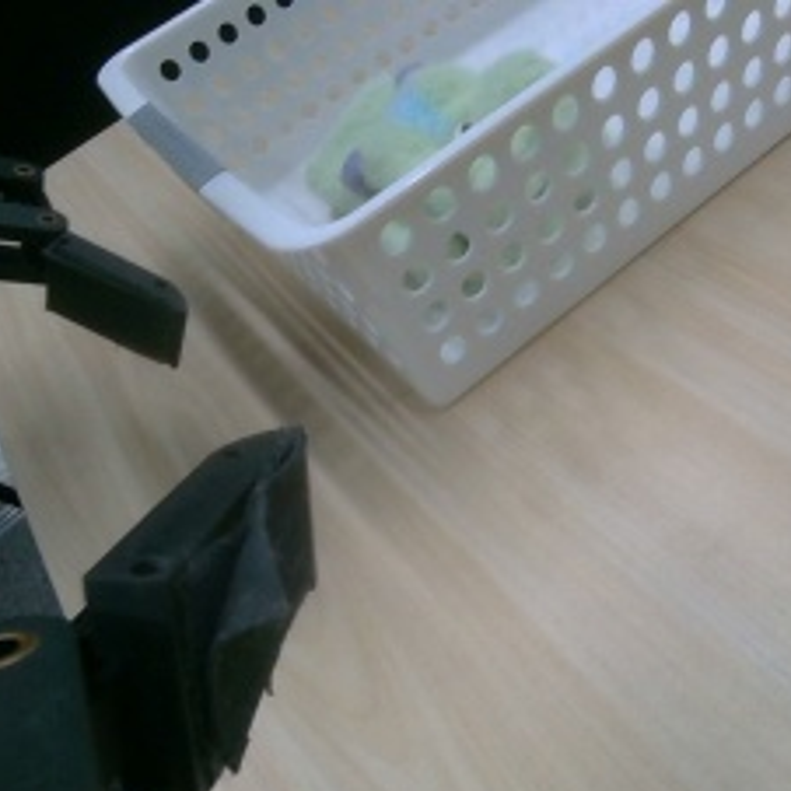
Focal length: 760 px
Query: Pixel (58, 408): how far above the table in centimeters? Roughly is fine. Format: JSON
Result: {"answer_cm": 0}
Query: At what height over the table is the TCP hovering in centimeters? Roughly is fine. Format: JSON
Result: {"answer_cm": 9}
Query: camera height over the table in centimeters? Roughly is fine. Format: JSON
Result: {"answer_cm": 18}
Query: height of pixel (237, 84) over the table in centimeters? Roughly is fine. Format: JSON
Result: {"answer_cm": 4}
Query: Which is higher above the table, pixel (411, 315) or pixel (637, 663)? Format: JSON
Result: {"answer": "pixel (411, 315)"}
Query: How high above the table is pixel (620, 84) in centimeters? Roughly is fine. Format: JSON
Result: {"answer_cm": 6}
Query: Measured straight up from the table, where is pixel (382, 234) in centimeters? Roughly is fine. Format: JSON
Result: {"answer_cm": 7}
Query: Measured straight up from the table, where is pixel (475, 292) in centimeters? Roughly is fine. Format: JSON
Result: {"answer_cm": 3}
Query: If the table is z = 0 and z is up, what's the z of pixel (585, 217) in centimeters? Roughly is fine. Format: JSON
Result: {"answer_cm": 3}
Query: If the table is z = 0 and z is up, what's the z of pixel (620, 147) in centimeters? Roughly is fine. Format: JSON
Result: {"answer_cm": 5}
